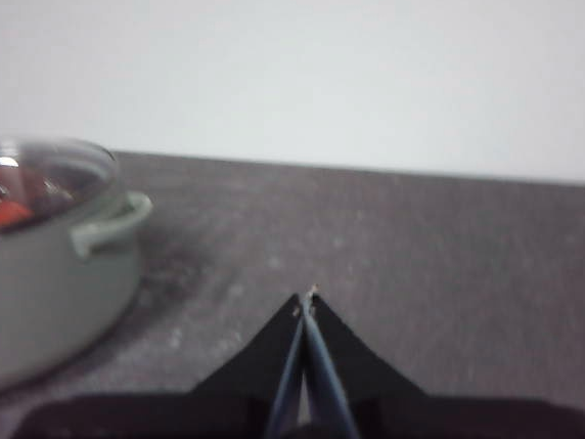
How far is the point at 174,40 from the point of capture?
79.7 centimetres

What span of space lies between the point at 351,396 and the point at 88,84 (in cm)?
93.1

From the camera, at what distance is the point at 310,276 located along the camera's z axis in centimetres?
49.4

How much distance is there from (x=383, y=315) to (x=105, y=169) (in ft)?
0.939

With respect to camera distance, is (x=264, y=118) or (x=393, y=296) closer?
(x=393, y=296)

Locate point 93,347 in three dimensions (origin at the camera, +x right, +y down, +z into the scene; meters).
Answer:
(-0.170, 0.109, 0.402)

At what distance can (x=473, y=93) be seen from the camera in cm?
70.8

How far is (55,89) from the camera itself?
897mm

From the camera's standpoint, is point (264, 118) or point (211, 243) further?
point (264, 118)

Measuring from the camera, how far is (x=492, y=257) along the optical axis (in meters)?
0.517

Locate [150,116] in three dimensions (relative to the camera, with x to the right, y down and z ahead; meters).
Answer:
(-0.264, -0.193, 0.871)

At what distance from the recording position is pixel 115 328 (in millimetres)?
423

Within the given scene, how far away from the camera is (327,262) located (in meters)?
0.519

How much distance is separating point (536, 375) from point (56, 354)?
1.198ft

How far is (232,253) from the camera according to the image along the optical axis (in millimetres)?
541

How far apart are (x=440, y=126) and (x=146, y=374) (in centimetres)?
58.2

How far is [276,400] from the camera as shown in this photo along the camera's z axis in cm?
8.2

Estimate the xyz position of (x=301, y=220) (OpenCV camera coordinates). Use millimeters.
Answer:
(12, 1, 616)

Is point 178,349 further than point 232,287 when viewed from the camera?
No

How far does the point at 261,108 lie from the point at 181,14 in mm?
199

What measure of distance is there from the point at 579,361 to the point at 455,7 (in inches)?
20.35

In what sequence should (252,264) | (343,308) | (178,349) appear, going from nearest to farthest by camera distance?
(178,349), (343,308), (252,264)

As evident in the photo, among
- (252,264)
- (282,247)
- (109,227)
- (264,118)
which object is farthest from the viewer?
(264,118)
